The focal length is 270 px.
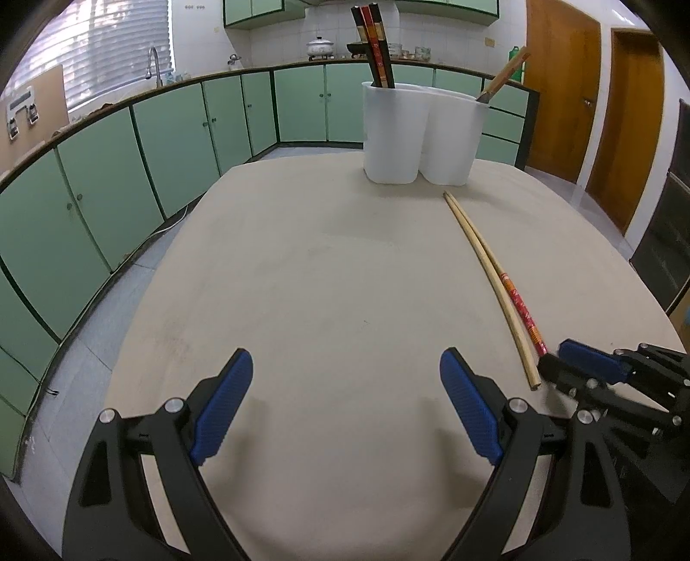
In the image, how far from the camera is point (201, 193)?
1.376 meters

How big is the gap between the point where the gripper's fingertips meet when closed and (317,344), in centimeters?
3.4

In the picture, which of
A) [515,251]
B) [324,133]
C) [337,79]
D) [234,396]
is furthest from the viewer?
[324,133]

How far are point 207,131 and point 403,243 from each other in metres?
1.614

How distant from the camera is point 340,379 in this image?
14.2 centimetres

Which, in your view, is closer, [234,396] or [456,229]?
[234,396]

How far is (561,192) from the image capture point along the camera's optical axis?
5.460 feet

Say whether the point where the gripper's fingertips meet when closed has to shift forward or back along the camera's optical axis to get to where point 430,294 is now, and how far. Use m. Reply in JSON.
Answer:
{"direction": "forward", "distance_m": 0.055}

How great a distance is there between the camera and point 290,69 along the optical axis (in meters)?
1.606

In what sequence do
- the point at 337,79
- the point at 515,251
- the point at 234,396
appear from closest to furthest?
the point at 234,396 < the point at 515,251 < the point at 337,79

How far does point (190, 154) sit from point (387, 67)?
146.8 centimetres

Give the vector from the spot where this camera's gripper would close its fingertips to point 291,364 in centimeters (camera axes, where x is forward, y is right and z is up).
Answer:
(1.8, -3.3, -1.3)

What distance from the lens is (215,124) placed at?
1285 millimetres

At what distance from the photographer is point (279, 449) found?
11.2cm

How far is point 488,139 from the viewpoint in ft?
5.337

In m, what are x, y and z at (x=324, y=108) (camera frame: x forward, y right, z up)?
(1.829, -0.196, 1.428)

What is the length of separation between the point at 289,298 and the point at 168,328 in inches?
3.90

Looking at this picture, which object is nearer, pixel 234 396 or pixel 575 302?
pixel 234 396

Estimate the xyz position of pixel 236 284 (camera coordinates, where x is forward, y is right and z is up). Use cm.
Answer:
(19.6, -8.8, -0.1)

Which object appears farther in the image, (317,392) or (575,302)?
(575,302)

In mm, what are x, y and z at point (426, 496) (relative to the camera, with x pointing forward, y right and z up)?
(92, 38, -103)

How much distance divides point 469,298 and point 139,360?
0.249 m

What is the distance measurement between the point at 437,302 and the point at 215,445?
16.0 cm

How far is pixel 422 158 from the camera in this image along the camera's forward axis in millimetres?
302

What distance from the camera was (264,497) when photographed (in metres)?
0.092

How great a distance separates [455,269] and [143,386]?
0.820 ft

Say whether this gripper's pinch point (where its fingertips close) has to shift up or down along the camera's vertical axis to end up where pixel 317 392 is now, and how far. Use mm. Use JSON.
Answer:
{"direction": "down", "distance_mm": 25}
